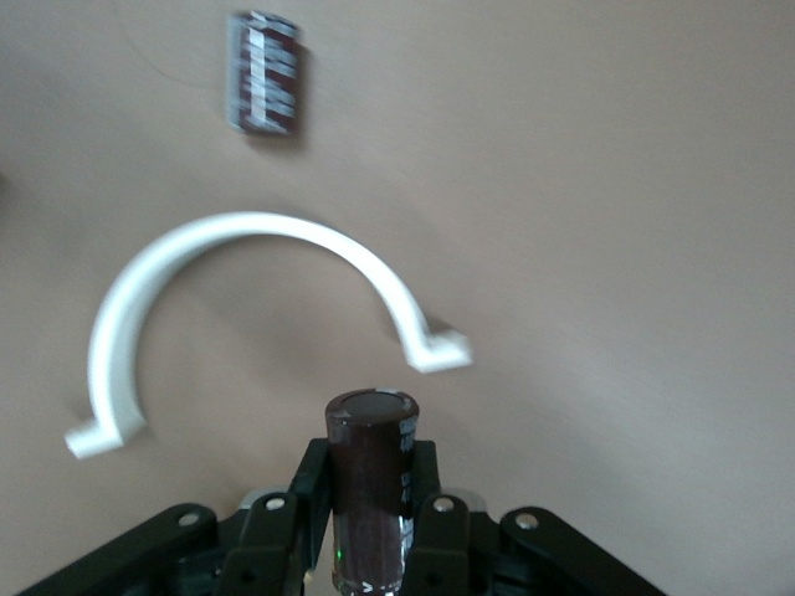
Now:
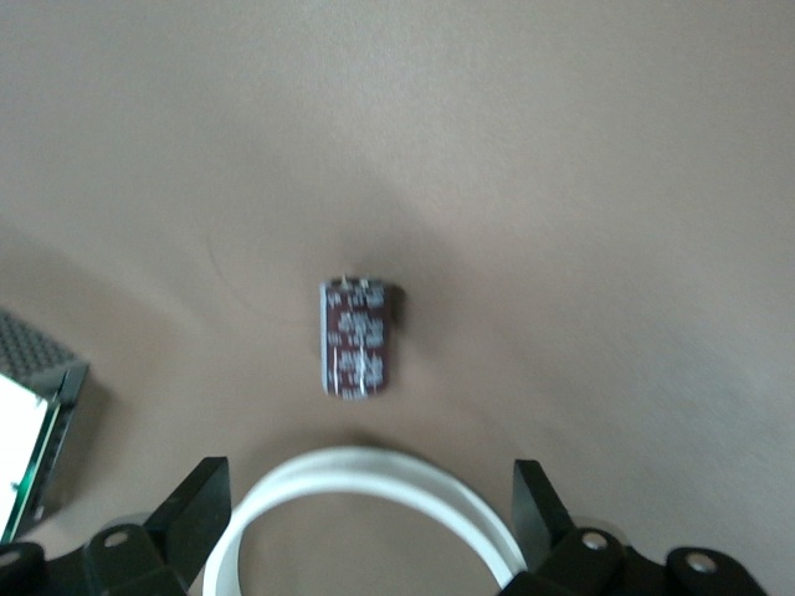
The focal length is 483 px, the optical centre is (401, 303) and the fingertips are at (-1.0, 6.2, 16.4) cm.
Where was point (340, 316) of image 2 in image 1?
[249, 40]
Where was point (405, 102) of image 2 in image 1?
out of view
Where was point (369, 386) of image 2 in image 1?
[277, 115]
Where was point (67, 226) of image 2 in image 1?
out of view
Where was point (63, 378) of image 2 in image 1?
out of view
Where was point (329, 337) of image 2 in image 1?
[237, 62]
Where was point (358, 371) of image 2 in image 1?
[267, 97]
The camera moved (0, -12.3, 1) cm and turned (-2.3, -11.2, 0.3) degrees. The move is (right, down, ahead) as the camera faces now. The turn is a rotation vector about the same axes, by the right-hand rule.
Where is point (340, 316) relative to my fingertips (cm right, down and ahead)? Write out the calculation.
Match in image 1: (249, 40)
Lens distortion: small
With the camera's turn undone = (249, 40) rotated by (2.3, 11.2, -0.3) degrees = (344, 26)
Shift in y = 26 − 316 = -290 px
Pixels from centre = 26 − 303 = -277 px
Depth = (focal length × move down − pixels from centre × move ahead) ÷ shift = (483 × (-12.3) − (-277) × 1) ÷ (-290) = (-5940.9 − (-277)) ÷ (-290) = -5663.9 ÷ (-290) = 19.5 cm
Right of the camera = (x − centre x) × depth ÷ focal length = (340 − 401) × 19.5 ÷ 483 = -2.5 cm
Down from the camera = (y − centre y) × depth ÷ focal length = (316 − 303) × 19.5 ÷ 483 = 0.5 cm
From the fingertips = (right, down, depth) − fingertips = (-2.5, 0.5, 19.5) − (-1.0, 6.2, 16.4) = (-1.5, -5.7, 3.1) cm
Would closing now pinch that exact spot? no
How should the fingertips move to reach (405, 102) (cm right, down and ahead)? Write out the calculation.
Match in image 1: out of view, so can't triangulate
Depth ≈ 19.8 cm
Right of the camera = (x − centre x) × depth ÷ focal length = (405 − 401) × 19.8 ÷ 483 = 0.2 cm
Down from the camera = (y − centre y) × depth ÷ focal length = (102 − 303) × 19.8 ÷ 483 = -8.2 cm
From the fingertips = (right, down, depth) − fingertips = (0.2, -8.2, 19.8) − (-1.0, 6.2, 16.4) = (1.2, -14.4, 3.4) cm
Would closing now pinch that exact spot? no
